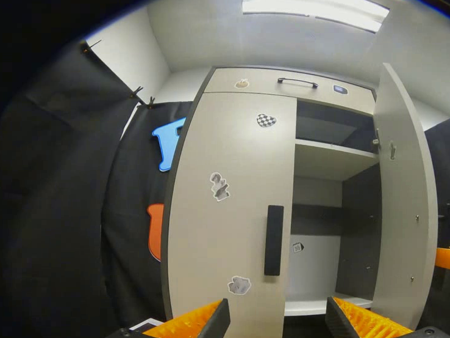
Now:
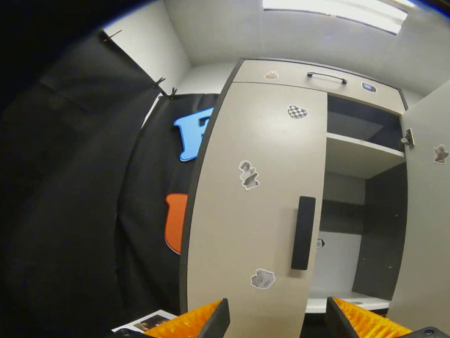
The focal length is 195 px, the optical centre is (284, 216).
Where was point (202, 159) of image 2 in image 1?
[175, 171]
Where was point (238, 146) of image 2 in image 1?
[209, 158]
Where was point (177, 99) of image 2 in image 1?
[155, 108]
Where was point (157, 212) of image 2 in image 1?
[140, 223]
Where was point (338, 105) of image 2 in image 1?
[310, 110]
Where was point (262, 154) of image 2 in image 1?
[232, 165]
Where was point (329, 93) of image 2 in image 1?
[299, 98]
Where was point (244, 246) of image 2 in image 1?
[219, 254]
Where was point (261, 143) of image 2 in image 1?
[231, 154]
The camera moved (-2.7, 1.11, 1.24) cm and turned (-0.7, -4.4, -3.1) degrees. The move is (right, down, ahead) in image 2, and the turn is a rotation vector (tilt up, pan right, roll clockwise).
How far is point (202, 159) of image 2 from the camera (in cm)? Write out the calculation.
In image 1: (175, 171)
Lens distortion: too large to triangulate
Depth ~ 34.7 cm
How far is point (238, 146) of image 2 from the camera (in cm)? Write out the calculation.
In image 1: (209, 158)
Lens distortion: too large to triangulate
Depth ~ 35.9 cm
